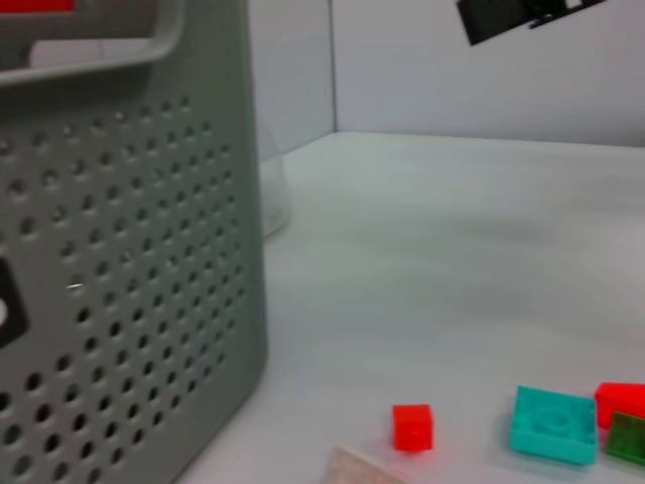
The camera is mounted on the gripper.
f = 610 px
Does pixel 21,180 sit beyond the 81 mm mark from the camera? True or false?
true
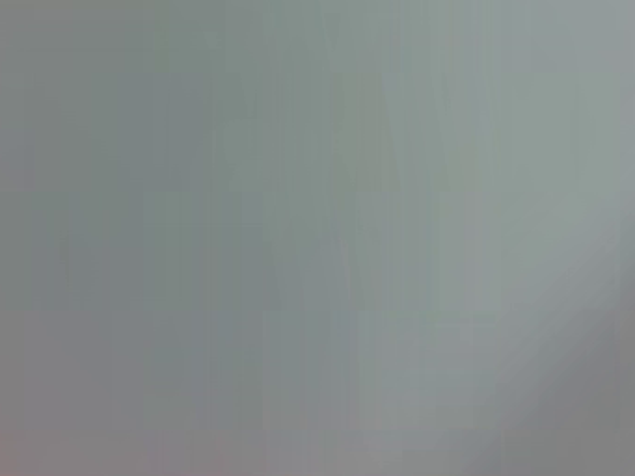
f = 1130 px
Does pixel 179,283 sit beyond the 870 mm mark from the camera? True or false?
false
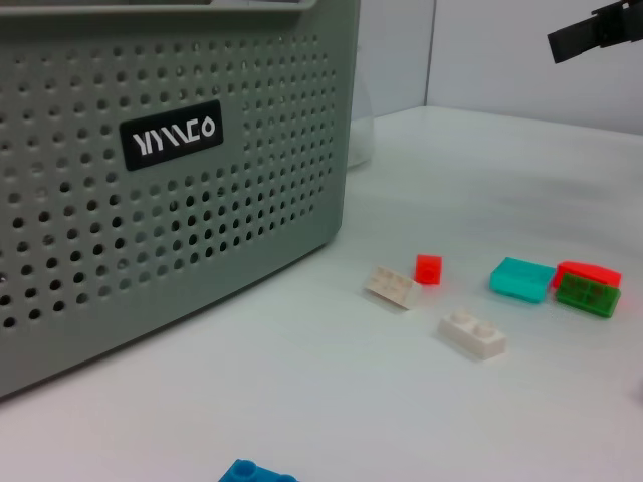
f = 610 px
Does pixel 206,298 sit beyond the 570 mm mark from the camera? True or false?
false
